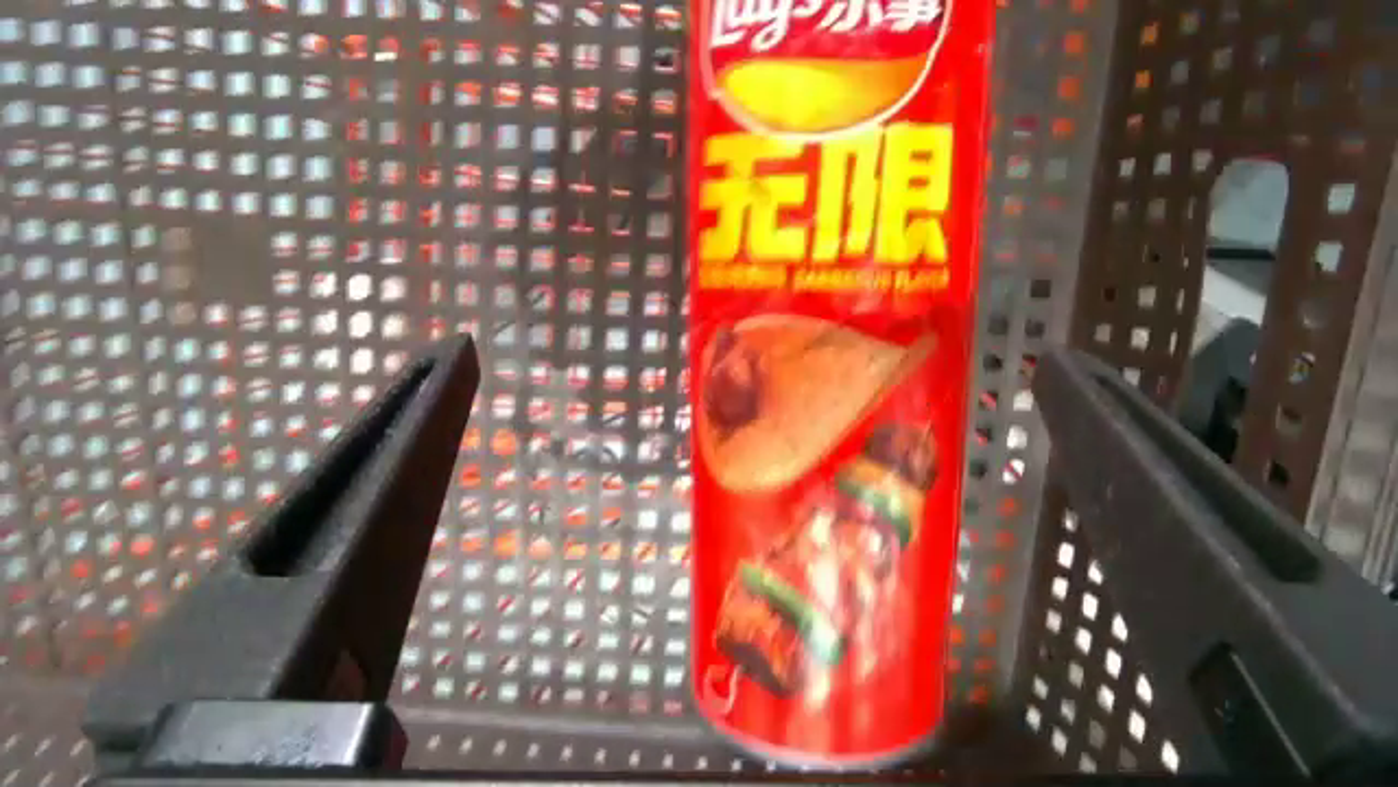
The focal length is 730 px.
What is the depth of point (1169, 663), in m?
0.091
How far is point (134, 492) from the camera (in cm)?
22.9
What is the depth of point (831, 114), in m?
0.135
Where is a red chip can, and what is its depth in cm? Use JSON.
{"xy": [837, 108], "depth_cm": 13.5}
